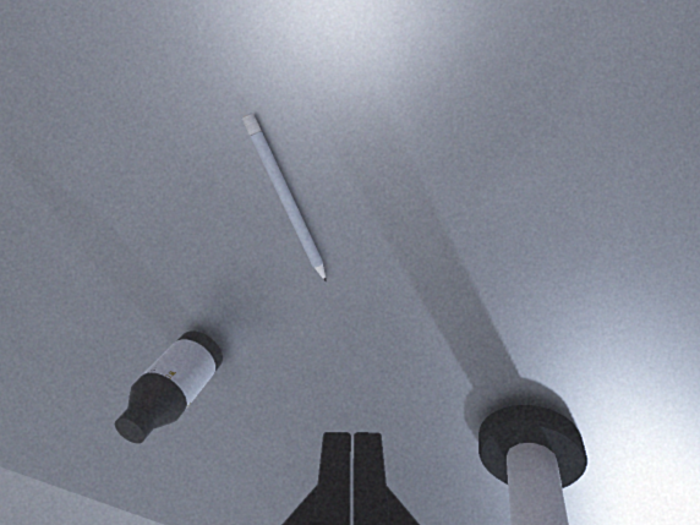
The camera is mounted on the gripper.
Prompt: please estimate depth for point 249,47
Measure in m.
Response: The depth is 0.299 m.

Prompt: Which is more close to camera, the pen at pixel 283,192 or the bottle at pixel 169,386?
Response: Closer: the pen

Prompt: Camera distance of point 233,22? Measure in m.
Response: I'd estimate 0.294 m.

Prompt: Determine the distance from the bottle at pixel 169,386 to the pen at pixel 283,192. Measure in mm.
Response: About 209 mm apart.

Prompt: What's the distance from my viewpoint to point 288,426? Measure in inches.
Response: It's roughly 18.9 in from the lens.

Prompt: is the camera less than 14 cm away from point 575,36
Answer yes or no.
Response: no

